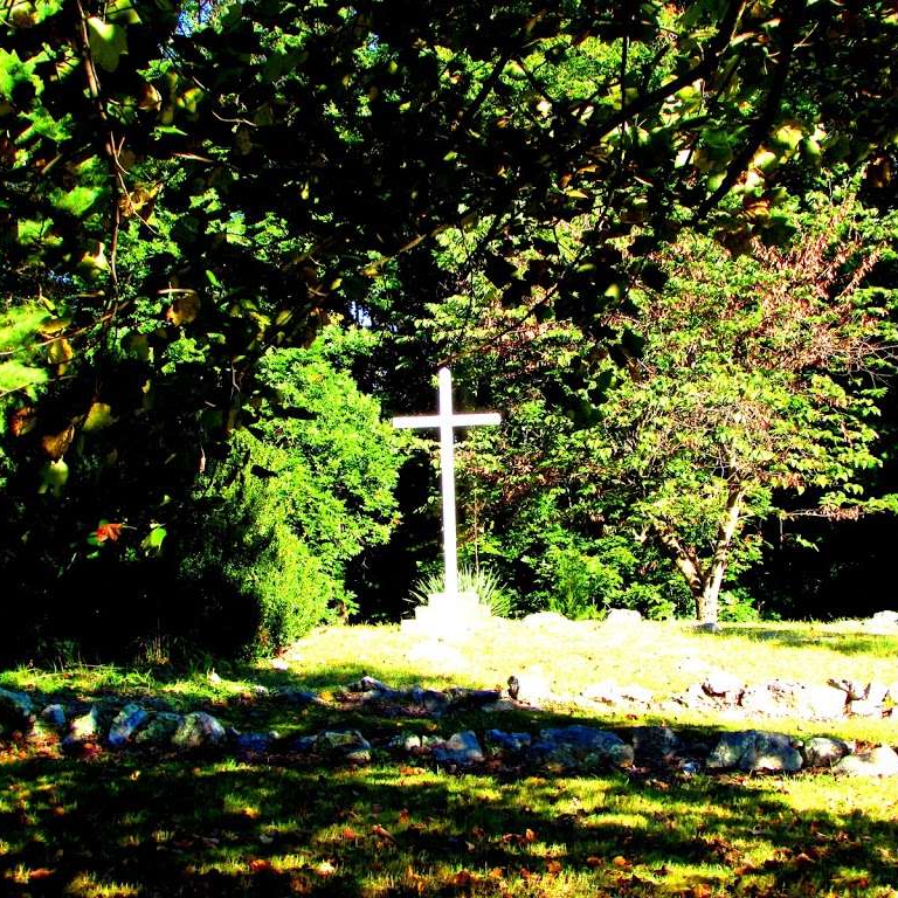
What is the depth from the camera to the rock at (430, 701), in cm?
764.6
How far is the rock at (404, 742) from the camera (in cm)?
598.8
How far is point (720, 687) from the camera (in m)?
8.203
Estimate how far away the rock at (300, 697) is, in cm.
750.0
